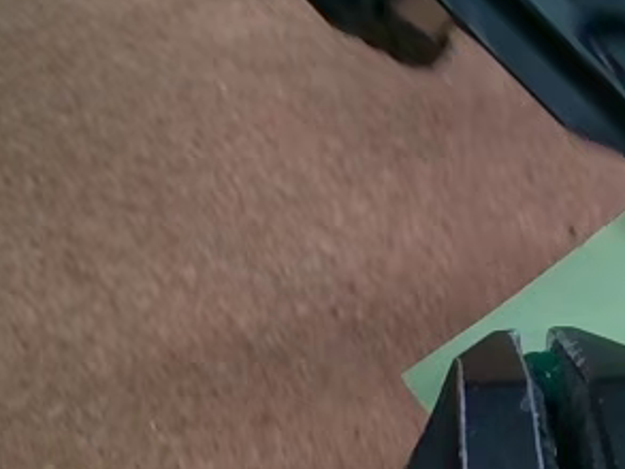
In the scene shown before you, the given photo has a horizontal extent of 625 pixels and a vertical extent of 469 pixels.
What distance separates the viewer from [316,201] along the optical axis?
0.232m

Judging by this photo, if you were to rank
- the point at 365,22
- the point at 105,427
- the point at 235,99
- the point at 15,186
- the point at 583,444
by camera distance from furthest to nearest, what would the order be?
the point at 235,99
the point at 15,186
the point at 105,427
the point at 365,22
the point at 583,444

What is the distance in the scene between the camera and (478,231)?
0.776 feet

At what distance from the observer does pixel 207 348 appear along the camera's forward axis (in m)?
0.201

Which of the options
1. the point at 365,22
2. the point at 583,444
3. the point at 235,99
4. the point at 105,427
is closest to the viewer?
the point at 583,444

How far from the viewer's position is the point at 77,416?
18.5 centimetres

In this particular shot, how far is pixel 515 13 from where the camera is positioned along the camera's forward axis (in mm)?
111

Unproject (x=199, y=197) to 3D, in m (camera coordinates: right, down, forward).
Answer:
(-0.028, -0.009, 0.225)

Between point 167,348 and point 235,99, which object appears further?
point 235,99

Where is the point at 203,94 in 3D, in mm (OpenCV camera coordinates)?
(-29, -38, 246)

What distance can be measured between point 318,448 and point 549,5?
11.8 cm

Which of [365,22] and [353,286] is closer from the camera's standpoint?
[365,22]

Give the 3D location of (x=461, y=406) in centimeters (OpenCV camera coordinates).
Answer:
(1.3, 1.5, 7.3)

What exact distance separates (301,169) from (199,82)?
0.039m

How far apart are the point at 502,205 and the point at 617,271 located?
0.120m

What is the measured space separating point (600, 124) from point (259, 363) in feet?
0.378

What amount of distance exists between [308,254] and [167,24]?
0.282 ft

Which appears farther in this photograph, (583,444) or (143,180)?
(143,180)

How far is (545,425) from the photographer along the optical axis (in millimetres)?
74

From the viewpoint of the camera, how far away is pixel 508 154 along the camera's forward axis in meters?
0.256

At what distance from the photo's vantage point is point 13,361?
19.0cm

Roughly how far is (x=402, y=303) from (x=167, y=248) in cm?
6.0

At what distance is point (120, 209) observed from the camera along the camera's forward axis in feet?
0.716
